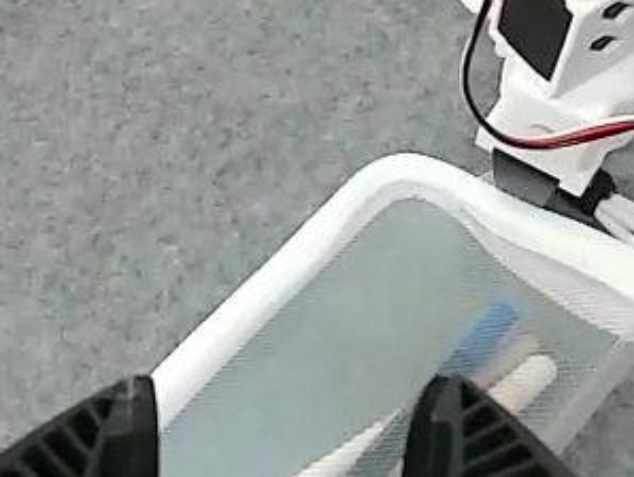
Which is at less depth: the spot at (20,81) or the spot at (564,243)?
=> the spot at (564,243)
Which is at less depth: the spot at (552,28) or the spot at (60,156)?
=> the spot at (552,28)
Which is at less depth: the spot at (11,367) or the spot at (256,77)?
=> the spot at (11,367)
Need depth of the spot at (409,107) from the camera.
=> about 42.0 cm
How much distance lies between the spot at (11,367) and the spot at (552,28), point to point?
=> about 23.4 cm
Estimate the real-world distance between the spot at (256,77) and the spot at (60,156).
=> about 9.6 cm
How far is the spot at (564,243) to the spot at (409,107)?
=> about 11.2 cm
